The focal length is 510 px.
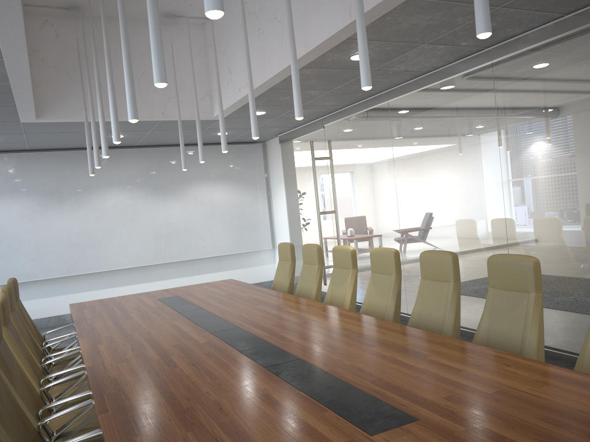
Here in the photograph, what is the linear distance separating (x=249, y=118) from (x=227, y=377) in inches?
249

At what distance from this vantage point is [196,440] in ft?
7.61

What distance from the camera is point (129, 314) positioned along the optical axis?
5657 mm

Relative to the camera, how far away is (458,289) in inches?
168

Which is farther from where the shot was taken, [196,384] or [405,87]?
[405,87]

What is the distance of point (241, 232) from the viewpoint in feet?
38.4

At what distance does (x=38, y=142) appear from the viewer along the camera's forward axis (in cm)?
918

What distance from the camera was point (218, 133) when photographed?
399 inches

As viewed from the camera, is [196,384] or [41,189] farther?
[41,189]

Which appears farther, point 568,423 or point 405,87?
point 405,87

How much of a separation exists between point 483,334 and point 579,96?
8.87 feet

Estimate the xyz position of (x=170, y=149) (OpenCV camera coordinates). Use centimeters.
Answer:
(-269, -155, 1103)

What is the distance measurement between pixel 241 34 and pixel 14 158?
18.4 feet

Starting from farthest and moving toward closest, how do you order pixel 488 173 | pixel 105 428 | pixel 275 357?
pixel 488 173
pixel 275 357
pixel 105 428

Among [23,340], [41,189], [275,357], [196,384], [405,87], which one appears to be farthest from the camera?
[41,189]

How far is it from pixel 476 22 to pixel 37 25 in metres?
6.88

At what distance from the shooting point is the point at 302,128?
1022cm

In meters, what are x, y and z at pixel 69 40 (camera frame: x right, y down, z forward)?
(-3.29, -2.63, 7.45)

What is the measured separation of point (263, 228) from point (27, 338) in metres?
7.15

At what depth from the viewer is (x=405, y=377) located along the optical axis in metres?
2.86

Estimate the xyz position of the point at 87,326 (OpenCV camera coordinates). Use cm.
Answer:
(-211, 108, 521)

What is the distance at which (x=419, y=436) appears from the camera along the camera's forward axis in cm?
215

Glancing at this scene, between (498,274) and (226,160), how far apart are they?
8.53 metres
